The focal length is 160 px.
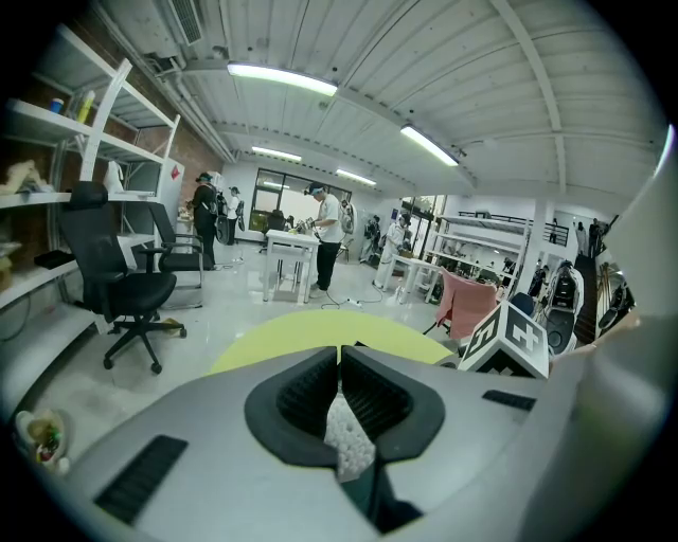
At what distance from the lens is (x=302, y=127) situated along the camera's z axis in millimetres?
2822

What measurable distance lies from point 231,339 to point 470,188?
555.5 centimetres

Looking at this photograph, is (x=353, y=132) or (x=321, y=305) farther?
(x=353, y=132)

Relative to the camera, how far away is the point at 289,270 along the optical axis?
3.259 metres

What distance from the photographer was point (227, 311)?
59.63 inches

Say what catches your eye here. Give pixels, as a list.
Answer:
- office chair (122, 281)

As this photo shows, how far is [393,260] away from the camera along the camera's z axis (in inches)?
126.23

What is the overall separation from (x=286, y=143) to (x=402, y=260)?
3.875 meters

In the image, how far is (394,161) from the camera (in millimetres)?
3580

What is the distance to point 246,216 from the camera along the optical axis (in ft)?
15.956

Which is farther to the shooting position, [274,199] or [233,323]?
[274,199]

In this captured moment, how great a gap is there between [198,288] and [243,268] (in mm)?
1084

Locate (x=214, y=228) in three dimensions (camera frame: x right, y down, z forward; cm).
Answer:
(-210.2, -69.2, 227.5)

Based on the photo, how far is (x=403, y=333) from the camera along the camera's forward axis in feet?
1.632

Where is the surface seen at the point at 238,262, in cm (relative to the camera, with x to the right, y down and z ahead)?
(-209.3, -14.6, 304.3)

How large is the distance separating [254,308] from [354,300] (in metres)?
1.472

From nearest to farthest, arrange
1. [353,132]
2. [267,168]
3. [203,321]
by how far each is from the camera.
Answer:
[203,321] → [353,132] → [267,168]

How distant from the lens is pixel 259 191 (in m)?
4.772
